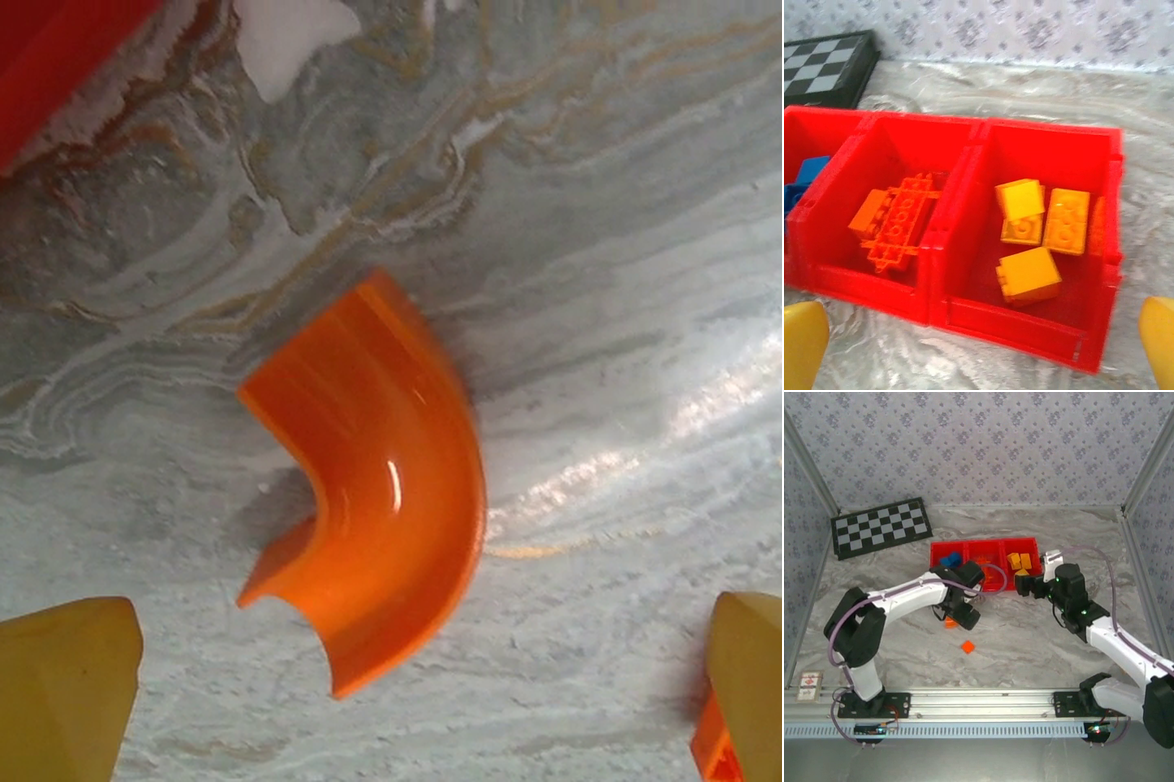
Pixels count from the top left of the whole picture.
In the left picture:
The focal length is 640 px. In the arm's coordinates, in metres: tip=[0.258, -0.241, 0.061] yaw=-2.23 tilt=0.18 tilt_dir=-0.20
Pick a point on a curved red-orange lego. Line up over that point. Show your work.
Curved red-orange lego: at (380, 491)
Spot straight below the gripper: (434, 524)
Error right in the image: about -0.011 m
Error up in the image: about 0.007 m
Image right, in the arm's axes = (cos(yaw), sin(yaw)) = (cos(-2.23), sin(-2.23)) = (-0.612, -0.790)
Image up, in the arm's axes = (-sin(yaw), cos(yaw)) = (0.790, -0.612)
Move = error right * image right + error up * image up = -0.011 * (-0.612, -0.790) + 0.007 * (0.790, -0.612) = (0.012, 0.004) m
Target = tip + move = (0.258, -0.241) + (0.012, 0.004) = (0.270, -0.237) m
Distance to move = sqrt(0.012^2 + 0.004^2) = 0.013 m
Lined up already (within 0.02 m)? 0.013 < 0.02, so yes
